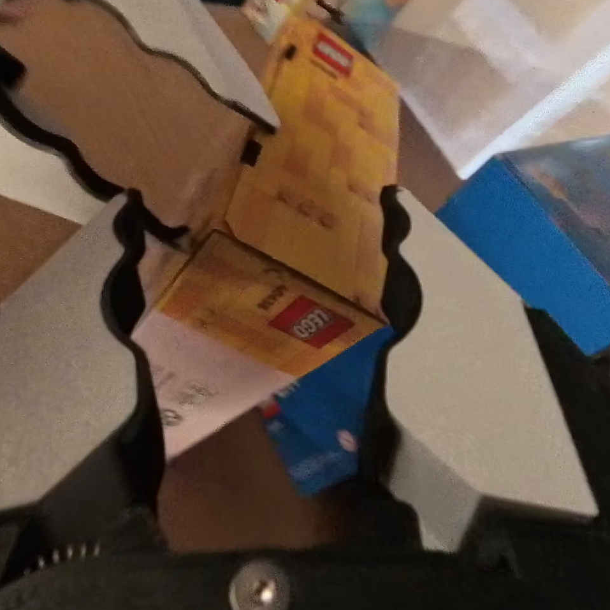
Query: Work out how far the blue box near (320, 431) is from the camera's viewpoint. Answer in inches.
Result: 11.7 inches
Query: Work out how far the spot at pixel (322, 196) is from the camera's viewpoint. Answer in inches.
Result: 6.6 inches
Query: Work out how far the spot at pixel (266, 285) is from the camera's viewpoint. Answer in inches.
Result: 5.9 inches
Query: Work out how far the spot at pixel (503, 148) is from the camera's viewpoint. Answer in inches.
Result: 23.7 inches
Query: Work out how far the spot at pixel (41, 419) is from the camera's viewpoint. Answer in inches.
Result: 2.8 inches
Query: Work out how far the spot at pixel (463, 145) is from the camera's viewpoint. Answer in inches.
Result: 24.9 inches
